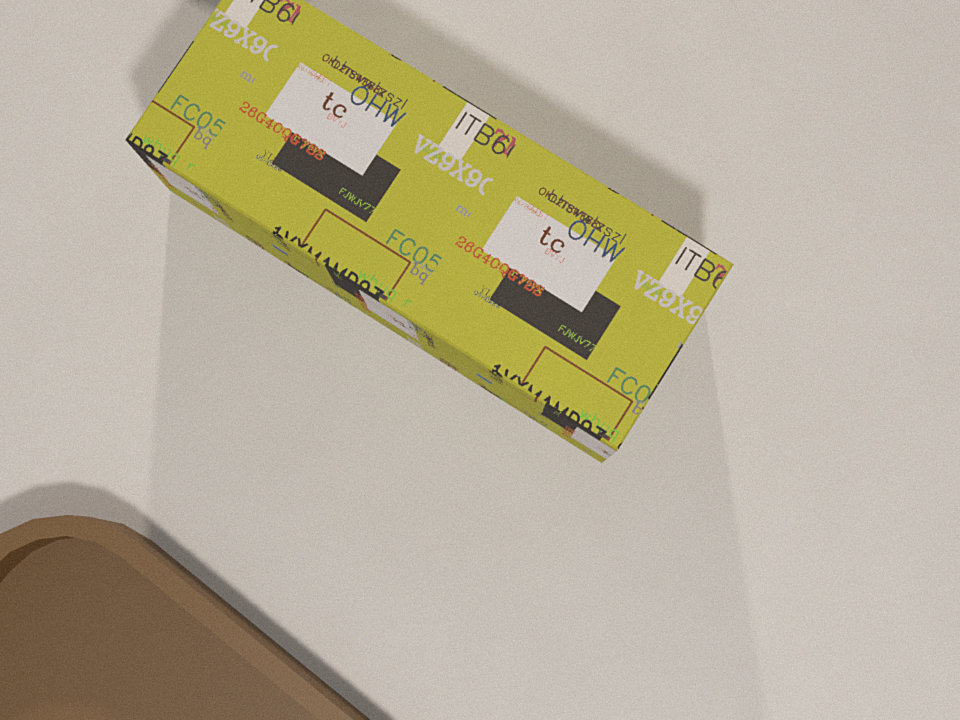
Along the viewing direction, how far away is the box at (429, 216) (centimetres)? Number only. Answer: 48.7
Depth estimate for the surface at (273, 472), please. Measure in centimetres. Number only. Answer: 54.7
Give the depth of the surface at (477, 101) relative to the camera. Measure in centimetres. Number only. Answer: 56.5
